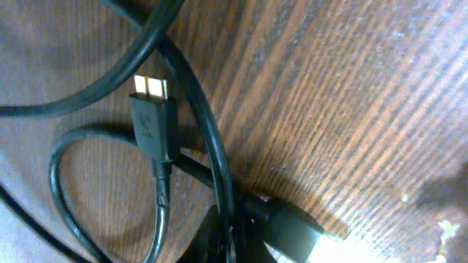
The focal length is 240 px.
Measured from the camera, the plug at x=153, y=107 is 7 cm away.
The physical length of the plug at x=153, y=107 comes to roughly 3 cm.
